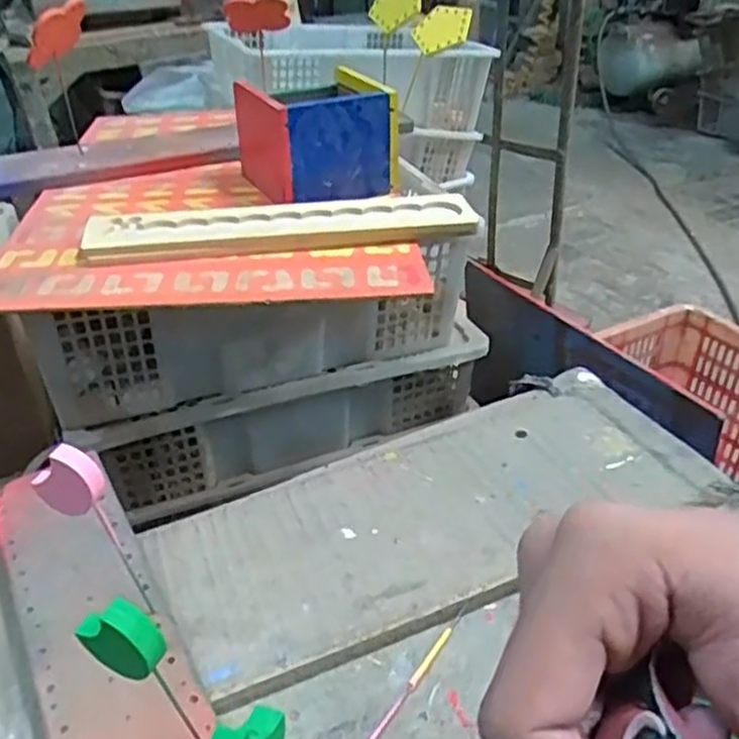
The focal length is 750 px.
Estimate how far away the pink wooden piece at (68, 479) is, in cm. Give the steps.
Opposite edges: (46, 459), (102, 497)
Actual span: about 3.9 cm
Span in pixels = sqrt((102 - 46)^2 + (497 - 459)^2) = 68 px
Depth = focal length * actual span / span in pixels = 750 * 3.9 / 68 = 43.0 cm
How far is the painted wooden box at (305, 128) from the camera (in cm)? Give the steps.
Opposite edges: (237, 135), (397, 135)
Actual span: about 17.8 cm
Span in pixels = 397 - 237 = 160 px
Depth = focal length * actual span / span in pixels = 750 * 17.8 / 160 = 83.4 cm
